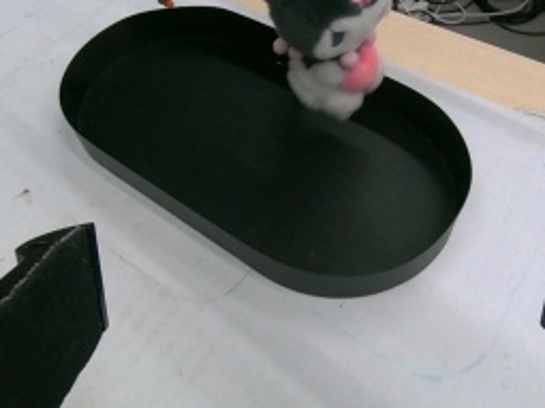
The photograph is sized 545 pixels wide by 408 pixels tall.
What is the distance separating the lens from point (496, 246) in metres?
0.269

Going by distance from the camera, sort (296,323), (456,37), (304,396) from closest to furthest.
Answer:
(304,396), (296,323), (456,37)

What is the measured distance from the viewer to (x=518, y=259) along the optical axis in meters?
0.264

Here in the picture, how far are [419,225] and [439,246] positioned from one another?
26mm

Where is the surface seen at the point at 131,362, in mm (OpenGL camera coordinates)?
(-76, -85, -247)

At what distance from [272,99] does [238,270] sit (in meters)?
0.142

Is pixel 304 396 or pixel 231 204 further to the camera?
pixel 231 204

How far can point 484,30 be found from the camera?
1372mm

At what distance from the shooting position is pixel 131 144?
1.105ft

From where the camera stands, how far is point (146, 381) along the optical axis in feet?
0.789

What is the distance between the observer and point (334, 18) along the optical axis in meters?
0.244

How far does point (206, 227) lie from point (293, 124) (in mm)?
108

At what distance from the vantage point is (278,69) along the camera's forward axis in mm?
362

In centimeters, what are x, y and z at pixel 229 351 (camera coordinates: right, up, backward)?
(-2.3, -7.9, -24.7)

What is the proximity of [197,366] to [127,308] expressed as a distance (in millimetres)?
55

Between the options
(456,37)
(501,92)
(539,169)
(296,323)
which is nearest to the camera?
(296,323)

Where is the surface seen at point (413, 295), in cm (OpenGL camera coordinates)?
(7.9, -5.1, -25.6)

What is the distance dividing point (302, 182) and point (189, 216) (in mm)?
77

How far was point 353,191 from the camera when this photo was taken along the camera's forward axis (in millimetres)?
298

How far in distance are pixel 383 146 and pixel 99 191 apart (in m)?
0.195

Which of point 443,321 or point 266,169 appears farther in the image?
point 266,169

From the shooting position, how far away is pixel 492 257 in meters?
0.265

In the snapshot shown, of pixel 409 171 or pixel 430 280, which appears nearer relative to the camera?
pixel 430 280
